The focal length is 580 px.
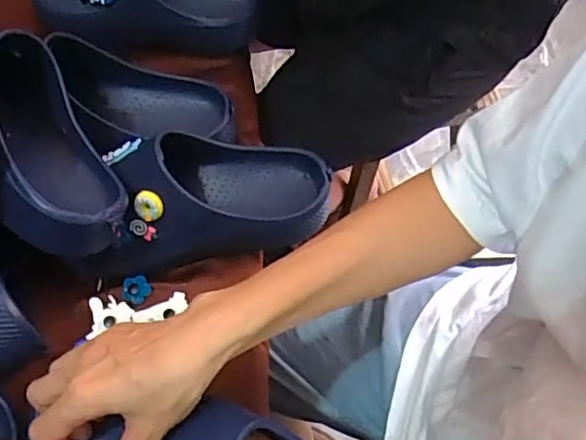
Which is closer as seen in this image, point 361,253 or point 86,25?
point 361,253

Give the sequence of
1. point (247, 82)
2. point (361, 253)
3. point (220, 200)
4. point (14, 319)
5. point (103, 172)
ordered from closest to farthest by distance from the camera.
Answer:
1. point (361, 253)
2. point (14, 319)
3. point (103, 172)
4. point (220, 200)
5. point (247, 82)

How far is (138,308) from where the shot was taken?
49.9cm

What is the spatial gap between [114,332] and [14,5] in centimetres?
59.9

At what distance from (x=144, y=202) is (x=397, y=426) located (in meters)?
0.314

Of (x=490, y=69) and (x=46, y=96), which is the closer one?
(x=46, y=96)

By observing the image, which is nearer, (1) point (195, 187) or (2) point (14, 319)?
(2) point (14, 319)

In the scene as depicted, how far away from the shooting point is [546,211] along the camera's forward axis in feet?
1.134

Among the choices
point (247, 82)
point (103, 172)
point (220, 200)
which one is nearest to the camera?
point (103, 172)

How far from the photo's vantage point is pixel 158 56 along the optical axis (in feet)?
2.162

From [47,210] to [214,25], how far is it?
0.321 meters

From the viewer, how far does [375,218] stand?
393mm

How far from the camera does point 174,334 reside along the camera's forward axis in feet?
1.117

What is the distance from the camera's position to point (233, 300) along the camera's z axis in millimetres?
353

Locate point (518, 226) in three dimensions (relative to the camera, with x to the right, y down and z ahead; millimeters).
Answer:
(142, 5, 384)

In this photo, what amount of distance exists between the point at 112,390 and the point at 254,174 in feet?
0.858

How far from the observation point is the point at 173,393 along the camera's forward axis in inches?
12.99

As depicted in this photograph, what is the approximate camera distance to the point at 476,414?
46.4 cm

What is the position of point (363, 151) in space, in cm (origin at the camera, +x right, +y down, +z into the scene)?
(8.3, -8.2, 73.0)

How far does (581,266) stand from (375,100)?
0.392 metres

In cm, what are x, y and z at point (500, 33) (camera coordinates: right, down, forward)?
(22.2, -20.0, 66.4)

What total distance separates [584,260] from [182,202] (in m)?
0.287

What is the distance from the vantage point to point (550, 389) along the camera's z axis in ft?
1.249
